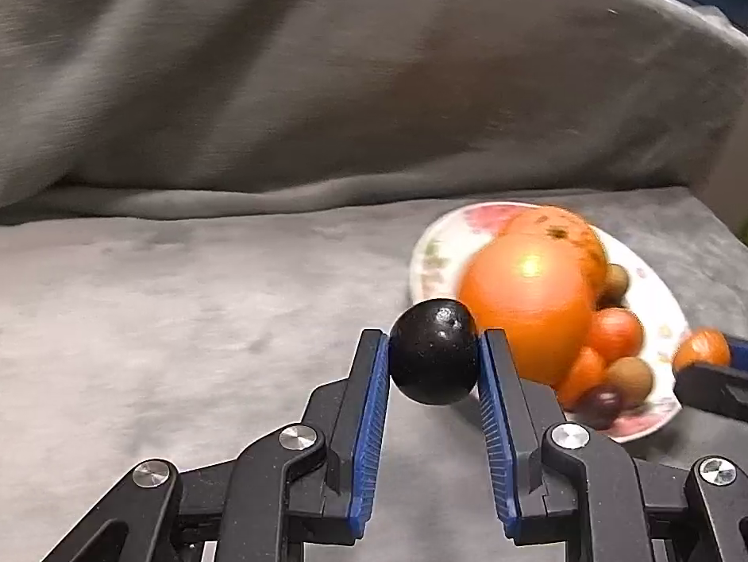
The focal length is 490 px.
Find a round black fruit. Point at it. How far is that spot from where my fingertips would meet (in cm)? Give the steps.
Where the fingertips would meet: pixel (431, 344), depth ~ 13.1 cm
Round black fruit: pixel (434, 351), depth ~ 11.1 cm
Ahead = object depth - fingertip depth = 11.1 - 13.1 = -2.0 cm
Right of the fingertips ~ 0.1 cm
Down from the fingertips ~ -0.4 cm
Total distance = sqrt(ahead**2 + right**2 + down**2) = sqrt((-2.0)**2 + 0.1**2 + (-0.4)**2) = 2.0 cm
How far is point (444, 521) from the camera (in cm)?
17.9
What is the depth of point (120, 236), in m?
0.24
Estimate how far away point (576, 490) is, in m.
0.07
